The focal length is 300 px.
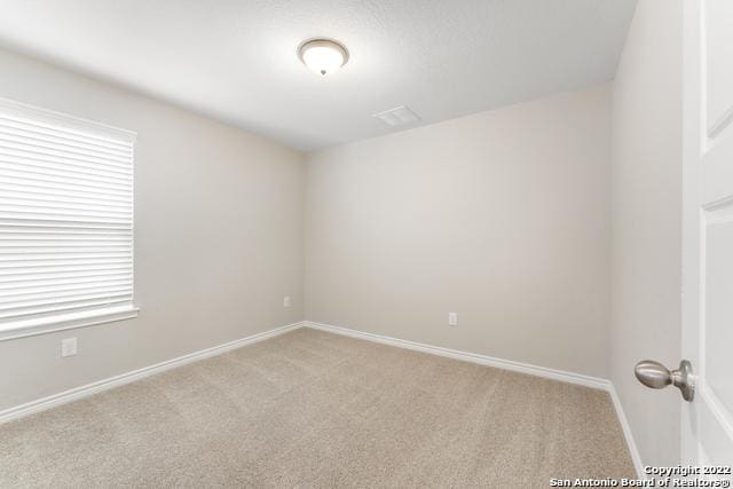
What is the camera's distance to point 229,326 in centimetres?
331

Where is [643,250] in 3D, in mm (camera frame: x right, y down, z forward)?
(1376, 28, 1499)

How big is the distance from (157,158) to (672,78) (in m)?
3.43

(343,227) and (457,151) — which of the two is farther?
(343,227)

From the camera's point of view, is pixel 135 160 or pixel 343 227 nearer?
pixel 135 160

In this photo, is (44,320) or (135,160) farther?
(135,160)

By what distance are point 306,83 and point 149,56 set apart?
3.50 feet

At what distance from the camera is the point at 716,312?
1.68 ft

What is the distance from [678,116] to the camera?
3.51 feet

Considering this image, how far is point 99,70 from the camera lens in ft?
7.30

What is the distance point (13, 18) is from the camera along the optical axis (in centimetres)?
172

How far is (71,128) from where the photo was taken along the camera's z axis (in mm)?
2238

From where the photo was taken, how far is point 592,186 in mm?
2432

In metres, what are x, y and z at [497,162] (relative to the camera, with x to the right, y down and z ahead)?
(1.24, -0.78, 2.85)

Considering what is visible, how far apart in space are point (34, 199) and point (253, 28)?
1923mm

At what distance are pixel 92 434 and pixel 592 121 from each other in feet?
13.6

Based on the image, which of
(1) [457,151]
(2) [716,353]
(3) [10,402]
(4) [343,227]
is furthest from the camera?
(4) [343,227]

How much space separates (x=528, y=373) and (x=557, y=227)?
132cm

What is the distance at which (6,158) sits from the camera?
78.3 inches

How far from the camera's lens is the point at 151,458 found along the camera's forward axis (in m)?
1.64

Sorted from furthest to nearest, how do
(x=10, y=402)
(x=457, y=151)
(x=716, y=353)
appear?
(x=457, y=151), (x=10, y=402), (x=716, y=353)

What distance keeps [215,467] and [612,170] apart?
10.8ft

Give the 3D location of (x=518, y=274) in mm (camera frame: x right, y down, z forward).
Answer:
(1392, 273, 2766)
